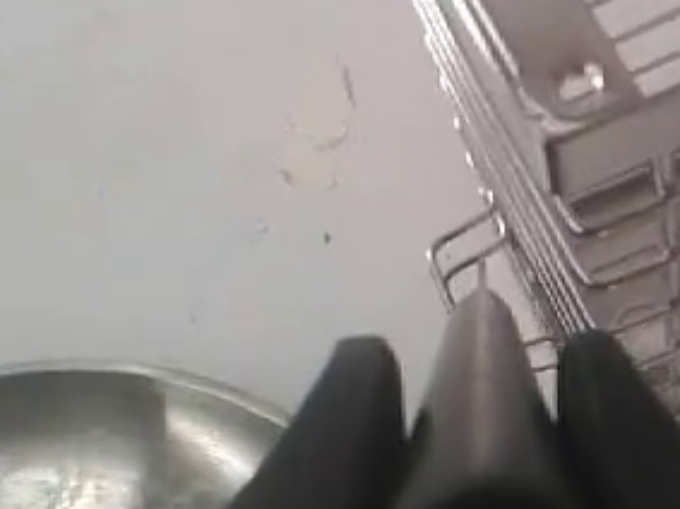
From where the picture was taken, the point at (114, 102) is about 16.1 inches away.
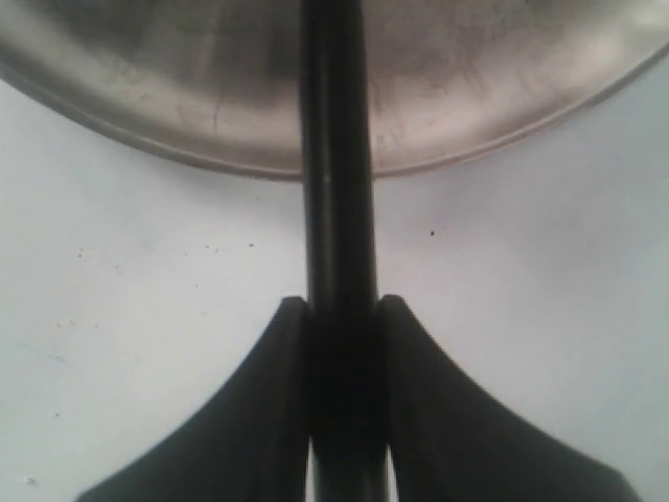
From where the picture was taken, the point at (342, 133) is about 4.4 inches away.
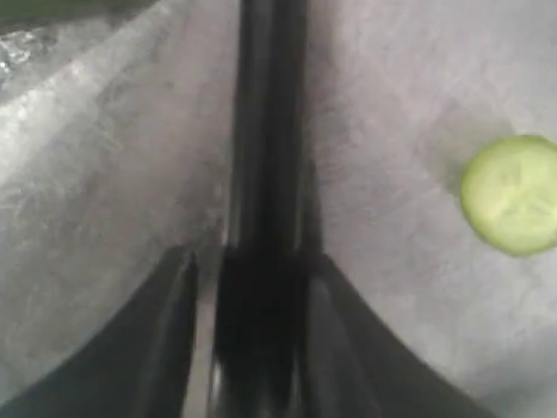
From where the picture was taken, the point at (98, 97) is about 4.8 inches away.
